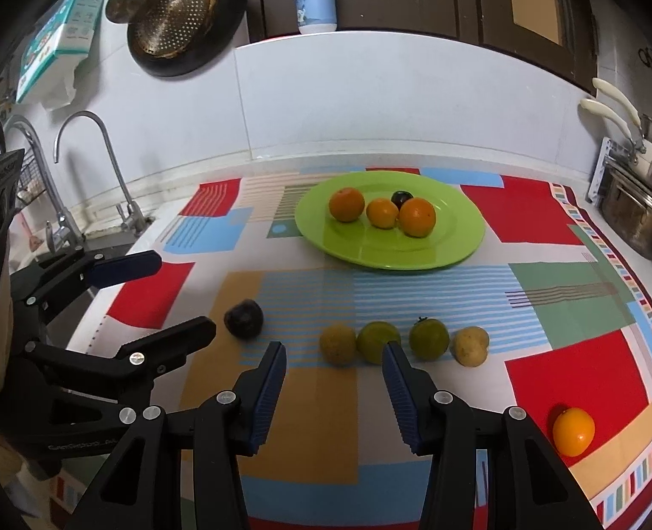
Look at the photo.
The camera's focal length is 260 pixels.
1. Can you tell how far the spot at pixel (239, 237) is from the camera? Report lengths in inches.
Approximately 11.9 inches
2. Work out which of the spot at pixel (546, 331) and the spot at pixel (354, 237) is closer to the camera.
The spot at pixel (546, 331)
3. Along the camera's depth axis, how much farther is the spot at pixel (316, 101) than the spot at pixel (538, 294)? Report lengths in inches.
Approximately 6.0 inches
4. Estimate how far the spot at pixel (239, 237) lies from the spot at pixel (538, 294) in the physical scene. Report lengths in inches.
Approximately 13.2 inches
